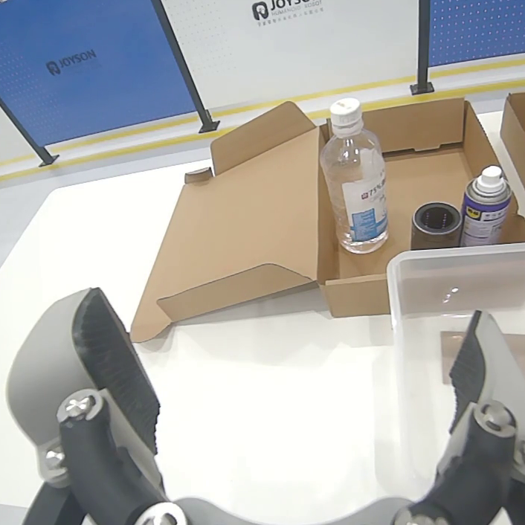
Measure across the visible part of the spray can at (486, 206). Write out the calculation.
Real size: about 4.2 cm
Edges: (463, 205), (508, 207)
Apparent size = sqrt((508 - 463)^2 + (207 - 205)^2) = 45 px
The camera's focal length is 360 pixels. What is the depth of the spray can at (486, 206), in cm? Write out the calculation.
Distance from the camera = focal length * real size / apparent size = 360 * 4.2 / 45 = 33.6 cm
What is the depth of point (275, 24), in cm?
208.4
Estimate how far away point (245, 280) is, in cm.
37.5
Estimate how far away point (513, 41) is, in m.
2.020
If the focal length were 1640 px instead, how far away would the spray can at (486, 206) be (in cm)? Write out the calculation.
Distance from the camera = focal length * real size / apparent size = 1640 * 4.2 / 45 = 153.1 cm
